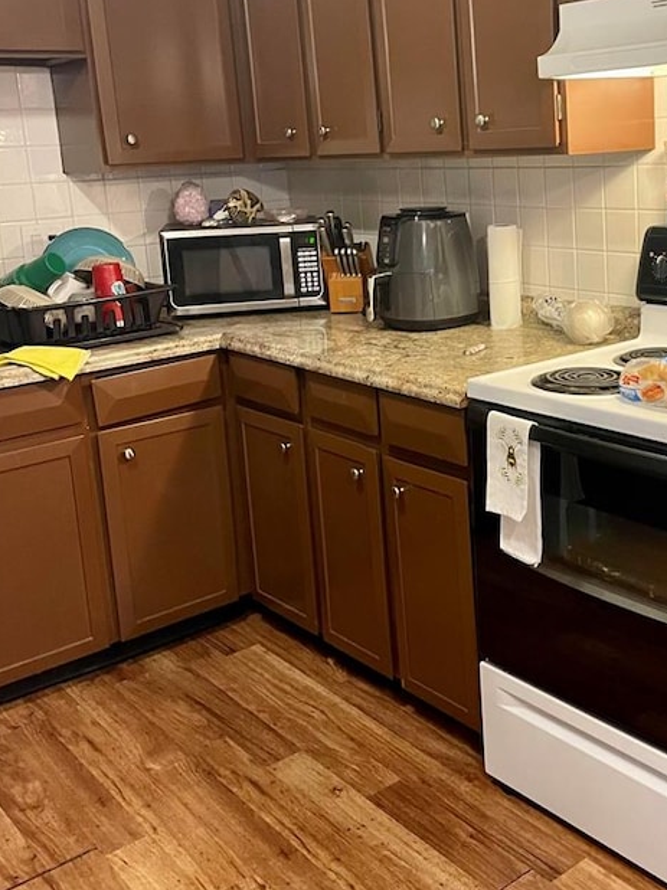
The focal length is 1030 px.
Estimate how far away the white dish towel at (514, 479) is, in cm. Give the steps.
Edges: (512, 415), (515, 559)
True size ≈ 28.9 cm
Size in the image = √((515 − 512)² + (559 − 415)²) = 144 px
Distance from the camera = focal length × true size ÷ size in the image = 1030 × 28.9 ÷ 144 = 206.7 cm
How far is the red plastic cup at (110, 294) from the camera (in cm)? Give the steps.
Edges: (108, 261), (108, 323)
True size ≈ 17.8 cm
Size in the image = 323 − 261 = 62 px
Distance from the camera = focal length × true size ÷ size in the image = 1030 × 17.8 ÷ 62 = 295.7 cm
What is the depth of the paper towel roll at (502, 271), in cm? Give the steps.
Edges: (504, 225), (505, 330)
True size ≈ 28.1 cm
Size in the image = √((505 − 504)² + (330 − 225)²) = 105 px
Distance from the camera = focal length × true size ÷ size in the image = 1030 × 28.1 ÷ 105 = 275.6 cm
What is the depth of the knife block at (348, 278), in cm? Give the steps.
Edges: (349, 245), (349, 315)
True size ≈ 21.3 cm
Size in the image = 315 − 245 = 70 px
Distance from the camera = focal length × true size ÷ size in the image = 1030 × 21.3 ÷ 70 = 313.4 cm
